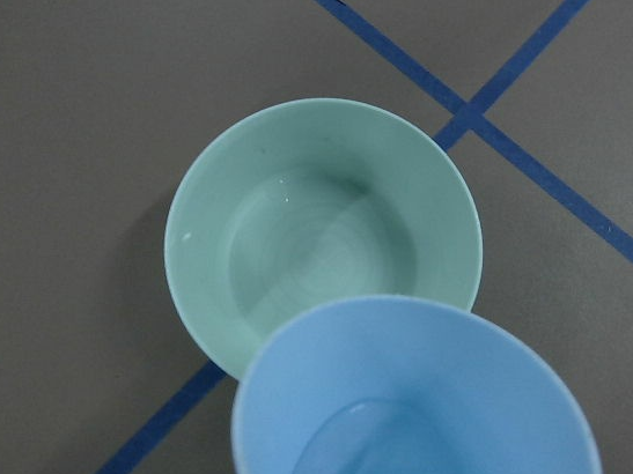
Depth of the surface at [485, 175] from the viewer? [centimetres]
It's about 25.8 centimetres away.
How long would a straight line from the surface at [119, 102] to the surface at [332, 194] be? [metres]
About 0.116 metres.
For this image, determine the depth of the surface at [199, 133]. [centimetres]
About 26.3 centimetres from the camera.
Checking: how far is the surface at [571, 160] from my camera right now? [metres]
0.260 metres from the camera.
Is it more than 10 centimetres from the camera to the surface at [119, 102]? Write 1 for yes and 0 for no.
1
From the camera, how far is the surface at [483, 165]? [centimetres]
Looks like 25.9 centimetres.
